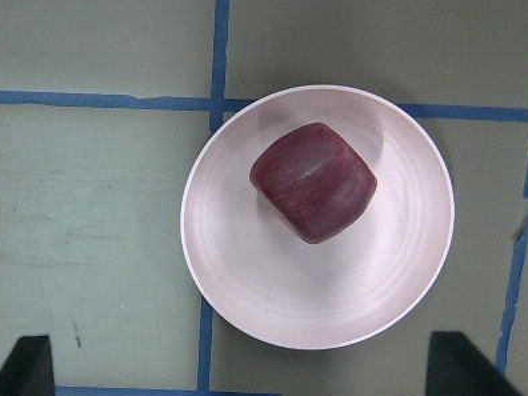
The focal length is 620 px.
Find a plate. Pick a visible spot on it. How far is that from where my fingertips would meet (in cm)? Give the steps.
Where the fingertips would meet: pixel (238, 350), depth ~ 15.9 cm
Plate: pixel (294, 294), depth ~ 48.5 cm
Forward = object depth - fingertip depth = 48.5 - 15.9 = 32.6 cm
Right of the fingertips ~ 6.7 cm
Down from the fingertips ~ 3.5 cm
Distance = sqrt(forward**2 + right**2 + down**2) = sqrt(32.6**2 + 6.7**2 + 3.5**2) = 33.5 cm
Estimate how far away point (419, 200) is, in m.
0.462
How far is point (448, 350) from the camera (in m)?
0.133
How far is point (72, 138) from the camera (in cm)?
46.5
